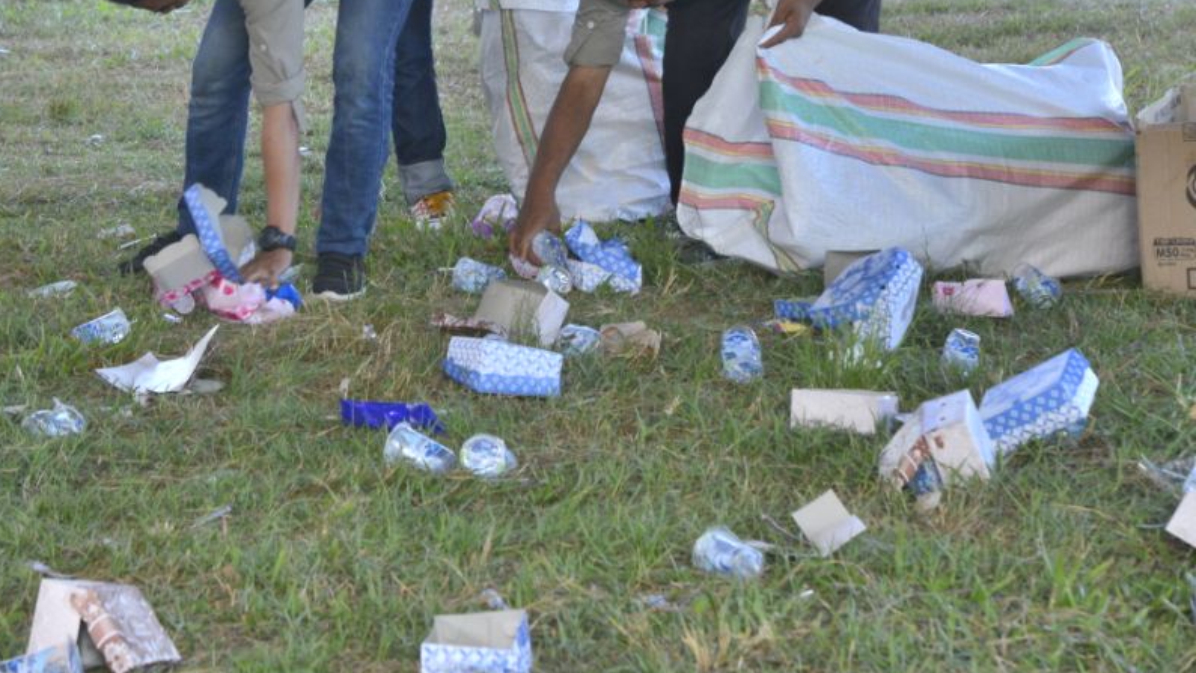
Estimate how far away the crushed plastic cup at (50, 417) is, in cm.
730.1
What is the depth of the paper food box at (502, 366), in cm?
754.7
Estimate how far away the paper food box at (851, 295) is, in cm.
793.0
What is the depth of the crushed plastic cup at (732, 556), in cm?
594.9
